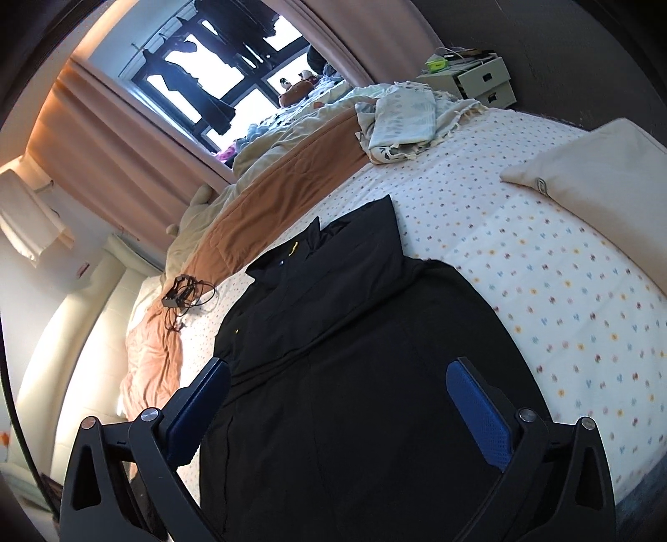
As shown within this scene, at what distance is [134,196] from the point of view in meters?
1.258

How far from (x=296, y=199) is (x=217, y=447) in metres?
0.724

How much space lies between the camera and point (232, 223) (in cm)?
82.1

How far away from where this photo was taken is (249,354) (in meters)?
0.469

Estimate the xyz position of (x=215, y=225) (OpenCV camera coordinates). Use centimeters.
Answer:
(-44.5, -22.7, 85.9)

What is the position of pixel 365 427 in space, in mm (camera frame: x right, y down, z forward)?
(33, 161, 261)

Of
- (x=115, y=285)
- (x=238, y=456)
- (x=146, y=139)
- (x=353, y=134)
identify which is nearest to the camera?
(x=238, y=456)

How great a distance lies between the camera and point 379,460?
0.227 meters

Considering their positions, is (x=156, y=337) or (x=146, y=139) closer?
(x=156, y=337)

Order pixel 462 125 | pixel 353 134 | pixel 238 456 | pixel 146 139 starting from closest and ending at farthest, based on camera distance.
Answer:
1. pixel 238 456
2. pixel 462 125
3. pixel 353 134
4. pixel 146 139

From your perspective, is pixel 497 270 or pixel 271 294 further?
pixel 271 294

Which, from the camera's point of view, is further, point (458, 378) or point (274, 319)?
point (274, 319)

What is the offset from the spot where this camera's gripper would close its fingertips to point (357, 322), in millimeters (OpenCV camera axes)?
(30, 16, 238)

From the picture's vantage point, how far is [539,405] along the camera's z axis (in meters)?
0.157

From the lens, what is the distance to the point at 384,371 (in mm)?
292

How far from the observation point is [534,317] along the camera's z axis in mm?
211

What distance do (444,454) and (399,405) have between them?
0.251ft

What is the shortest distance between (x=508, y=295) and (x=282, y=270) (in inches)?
19.58

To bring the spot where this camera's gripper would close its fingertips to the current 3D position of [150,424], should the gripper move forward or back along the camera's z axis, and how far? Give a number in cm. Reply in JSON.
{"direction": "back", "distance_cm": 7.2}

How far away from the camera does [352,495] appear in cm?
21.5

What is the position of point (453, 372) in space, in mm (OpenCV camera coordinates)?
(51, 37, 99)

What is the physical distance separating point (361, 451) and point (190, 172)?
1692 mm

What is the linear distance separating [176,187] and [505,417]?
1.819 metres

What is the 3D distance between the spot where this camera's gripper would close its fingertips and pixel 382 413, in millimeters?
176

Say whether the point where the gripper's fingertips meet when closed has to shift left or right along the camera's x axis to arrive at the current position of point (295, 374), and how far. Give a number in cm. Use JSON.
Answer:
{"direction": "left", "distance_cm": 6.5}

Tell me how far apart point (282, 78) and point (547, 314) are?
8.390ft

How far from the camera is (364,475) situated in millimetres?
224
